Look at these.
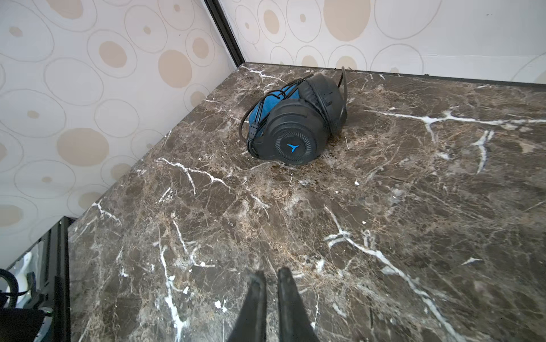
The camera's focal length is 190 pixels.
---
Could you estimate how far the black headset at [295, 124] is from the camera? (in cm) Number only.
27.3
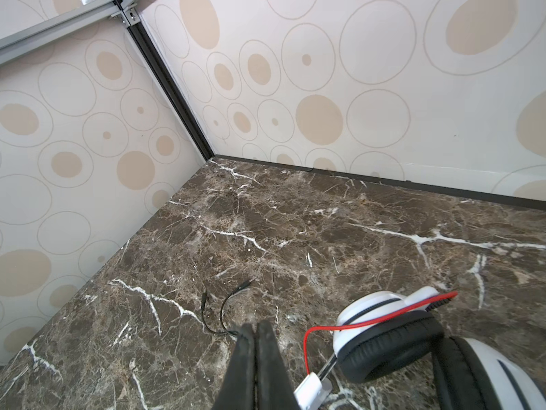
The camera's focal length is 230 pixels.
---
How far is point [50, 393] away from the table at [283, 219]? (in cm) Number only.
49.9
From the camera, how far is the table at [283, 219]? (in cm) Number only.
46.4
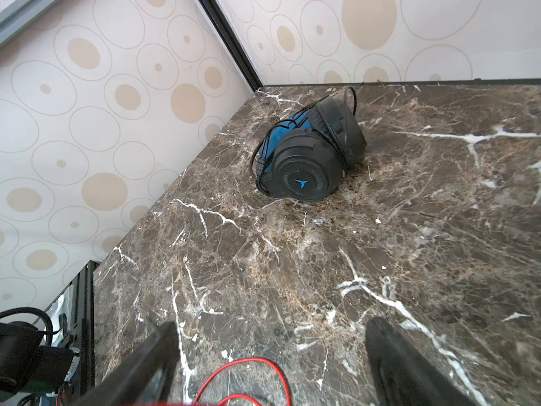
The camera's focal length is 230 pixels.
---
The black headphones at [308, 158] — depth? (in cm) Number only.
28.5
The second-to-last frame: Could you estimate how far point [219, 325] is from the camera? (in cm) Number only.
35.9
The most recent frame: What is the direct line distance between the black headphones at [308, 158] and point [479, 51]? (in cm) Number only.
30.0
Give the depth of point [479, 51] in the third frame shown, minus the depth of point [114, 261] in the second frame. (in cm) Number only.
-23.2
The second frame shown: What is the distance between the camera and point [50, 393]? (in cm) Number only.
37.2
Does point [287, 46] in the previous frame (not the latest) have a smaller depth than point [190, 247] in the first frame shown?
no
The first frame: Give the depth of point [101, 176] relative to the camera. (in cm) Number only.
58.1
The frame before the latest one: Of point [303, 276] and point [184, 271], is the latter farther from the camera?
yes
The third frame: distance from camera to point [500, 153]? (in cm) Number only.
25.1
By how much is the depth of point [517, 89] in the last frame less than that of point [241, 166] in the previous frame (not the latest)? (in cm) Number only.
36.5
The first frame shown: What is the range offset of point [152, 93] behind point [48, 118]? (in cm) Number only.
13.1
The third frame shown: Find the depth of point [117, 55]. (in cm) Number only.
56.7
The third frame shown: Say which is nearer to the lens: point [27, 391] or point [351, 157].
point [351, 157]
